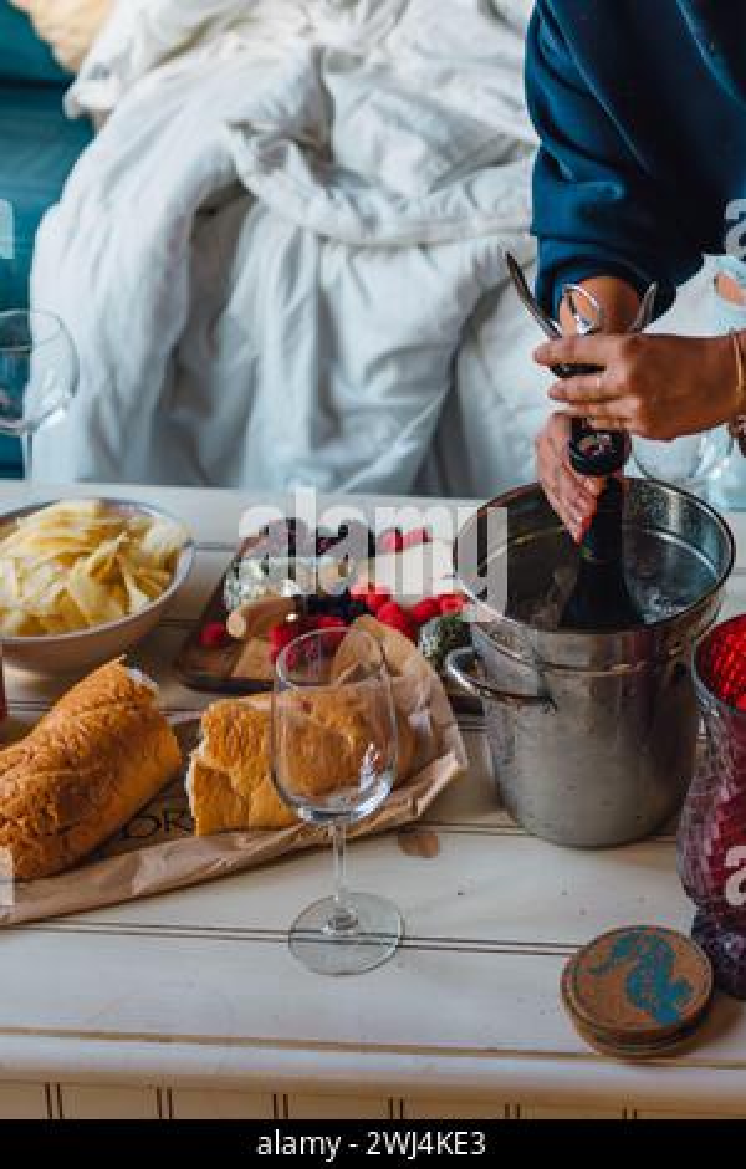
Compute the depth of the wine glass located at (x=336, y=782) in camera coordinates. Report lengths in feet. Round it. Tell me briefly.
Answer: Depth: 5 feet.
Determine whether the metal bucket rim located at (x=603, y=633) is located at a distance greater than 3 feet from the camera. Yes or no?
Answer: yes
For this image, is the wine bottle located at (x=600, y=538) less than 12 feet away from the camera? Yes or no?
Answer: yes
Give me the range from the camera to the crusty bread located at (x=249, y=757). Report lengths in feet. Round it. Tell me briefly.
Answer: The crusty bread located at (x=249, y=757) sits about 5 feet away.
